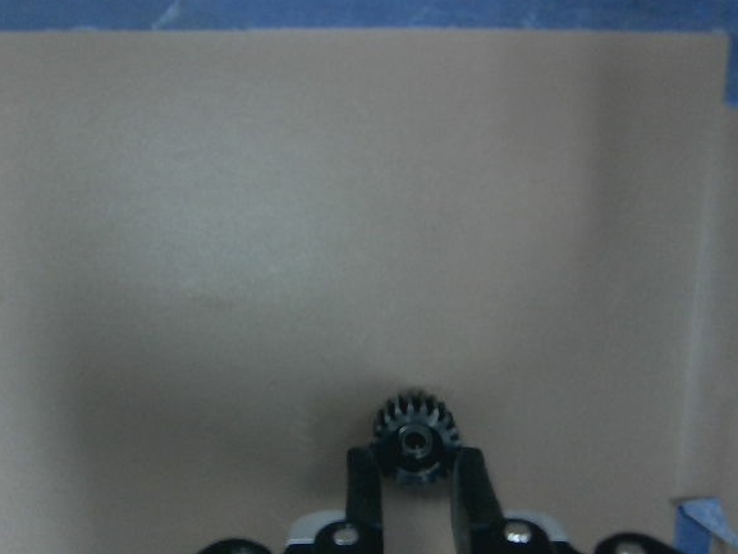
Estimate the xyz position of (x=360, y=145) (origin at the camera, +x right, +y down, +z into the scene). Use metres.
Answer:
(-0.002, -0.033, 0.150)

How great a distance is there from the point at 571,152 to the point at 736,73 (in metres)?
0.043

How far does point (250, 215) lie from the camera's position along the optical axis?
0.153 meters

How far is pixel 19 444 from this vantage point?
0.545ft

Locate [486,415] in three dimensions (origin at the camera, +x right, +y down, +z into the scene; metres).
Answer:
(0.032, 0.037, 0.159)

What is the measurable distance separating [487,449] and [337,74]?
0.106 m

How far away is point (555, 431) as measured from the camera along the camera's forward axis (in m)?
0.159

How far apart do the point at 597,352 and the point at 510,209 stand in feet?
0.145

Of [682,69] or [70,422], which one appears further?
[70,422]

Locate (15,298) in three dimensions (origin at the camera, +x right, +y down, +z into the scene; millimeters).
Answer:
(-95, 6, 159)

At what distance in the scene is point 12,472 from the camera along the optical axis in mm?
167

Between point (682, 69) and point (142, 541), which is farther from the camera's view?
point (142, 541)

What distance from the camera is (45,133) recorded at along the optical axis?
0.152 metres

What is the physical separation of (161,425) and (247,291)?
0.148 ft

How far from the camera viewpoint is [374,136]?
14.9 centimetres

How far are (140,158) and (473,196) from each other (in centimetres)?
8.6

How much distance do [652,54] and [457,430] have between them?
0.347 ft

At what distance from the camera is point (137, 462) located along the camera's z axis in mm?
165

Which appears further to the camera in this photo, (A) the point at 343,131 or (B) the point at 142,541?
(B) the point at 142,541

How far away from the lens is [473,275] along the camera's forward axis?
0.154 meters

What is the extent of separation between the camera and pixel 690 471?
0.524 feet
